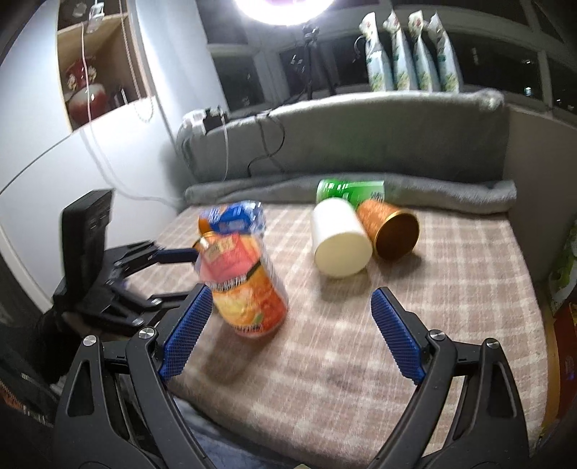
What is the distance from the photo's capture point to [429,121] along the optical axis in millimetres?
302

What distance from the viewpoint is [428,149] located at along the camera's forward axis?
0.333 m

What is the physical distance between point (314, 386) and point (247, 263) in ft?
0.456

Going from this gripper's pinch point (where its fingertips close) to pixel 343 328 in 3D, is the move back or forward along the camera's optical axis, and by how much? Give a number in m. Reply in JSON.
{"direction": "forward", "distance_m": 0.094}

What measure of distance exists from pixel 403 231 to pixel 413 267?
5.2cm

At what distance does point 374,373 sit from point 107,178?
717mm

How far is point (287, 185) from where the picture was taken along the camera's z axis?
0.481 metres

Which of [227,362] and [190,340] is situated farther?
[227,362]

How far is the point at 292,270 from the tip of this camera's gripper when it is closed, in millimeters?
199

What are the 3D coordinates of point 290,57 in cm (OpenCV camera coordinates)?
(0.0, -97.3, 99.0)

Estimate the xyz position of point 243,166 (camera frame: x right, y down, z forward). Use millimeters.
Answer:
(-121, -162, 562)

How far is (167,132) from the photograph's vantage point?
61.5 centimetres

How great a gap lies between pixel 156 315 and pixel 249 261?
10.1cm

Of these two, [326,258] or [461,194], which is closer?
[326,258]

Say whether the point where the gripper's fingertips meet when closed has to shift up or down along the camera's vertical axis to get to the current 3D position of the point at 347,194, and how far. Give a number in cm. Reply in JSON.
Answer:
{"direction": "up", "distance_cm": 9.3}

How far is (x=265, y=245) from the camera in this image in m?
0.394

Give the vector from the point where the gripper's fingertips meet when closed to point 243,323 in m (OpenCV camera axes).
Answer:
(-0.052, 0.066, 0.092)

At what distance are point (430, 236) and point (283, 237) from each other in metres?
0.252

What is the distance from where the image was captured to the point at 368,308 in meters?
0.235

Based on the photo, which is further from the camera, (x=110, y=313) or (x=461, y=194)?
(x=461, y=194)

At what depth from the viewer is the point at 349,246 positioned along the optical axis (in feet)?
0.851

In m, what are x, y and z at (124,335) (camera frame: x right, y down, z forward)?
(-0.138, 0.089, 0.131)

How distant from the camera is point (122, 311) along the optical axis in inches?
5.35

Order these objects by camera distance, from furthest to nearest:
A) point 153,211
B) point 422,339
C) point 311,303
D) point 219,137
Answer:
point 153,211 > point 219,137 > point 311,303 > point 422,339

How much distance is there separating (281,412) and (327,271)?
0.596ft

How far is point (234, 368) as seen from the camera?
0.688 feet

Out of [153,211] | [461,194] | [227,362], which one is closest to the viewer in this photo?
[227,362]
